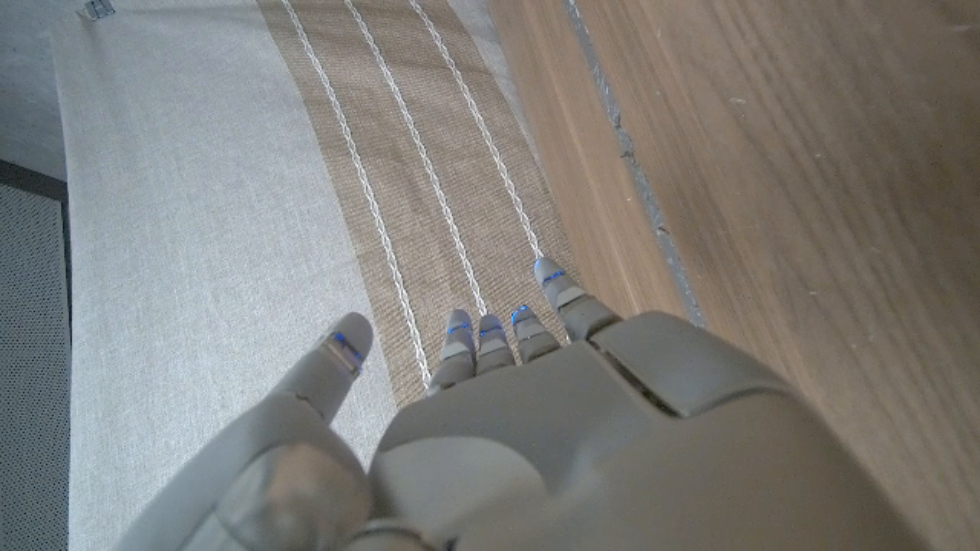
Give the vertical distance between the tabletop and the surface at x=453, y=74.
3.5 in

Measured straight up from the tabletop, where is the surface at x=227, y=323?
21.1 in

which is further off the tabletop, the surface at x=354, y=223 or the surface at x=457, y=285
the surface at x=354, y=223

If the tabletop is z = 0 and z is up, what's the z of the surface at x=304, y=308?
16.2 in

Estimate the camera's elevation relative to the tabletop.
4.9 in

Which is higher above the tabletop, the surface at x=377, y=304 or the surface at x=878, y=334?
the surface at x=377, y=304

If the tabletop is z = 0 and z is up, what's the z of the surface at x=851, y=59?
0.0 in

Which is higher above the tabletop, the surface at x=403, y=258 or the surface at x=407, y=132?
the surface at x=403, y=258

